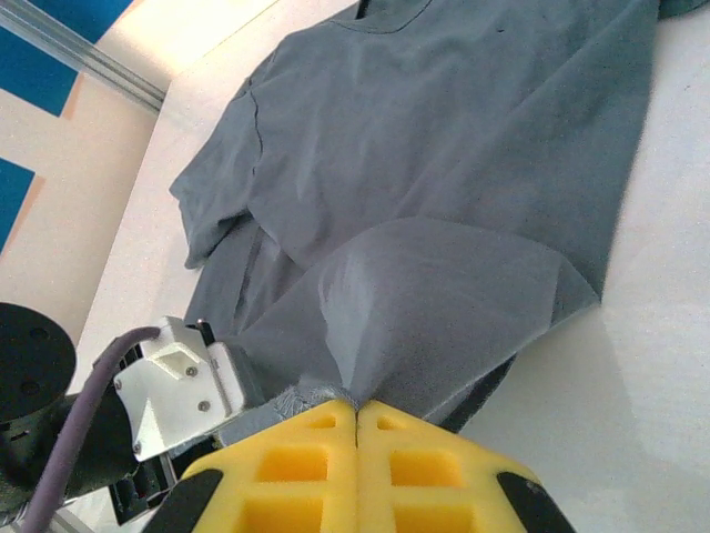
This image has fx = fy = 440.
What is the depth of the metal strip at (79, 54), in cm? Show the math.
Real span ~ 5.4 cm
Endpoints: (72, 67), (88, 41)
Apparent span = sqrt((88 - 72)**2 + (67 - 41)**2) = 31 px
Distance from the camera = focal length * real span / apparent span = 440 * 5.4 / 31 = 76.6 cm
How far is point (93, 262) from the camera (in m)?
0.751
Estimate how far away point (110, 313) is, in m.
0.632
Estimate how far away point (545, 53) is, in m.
0.276
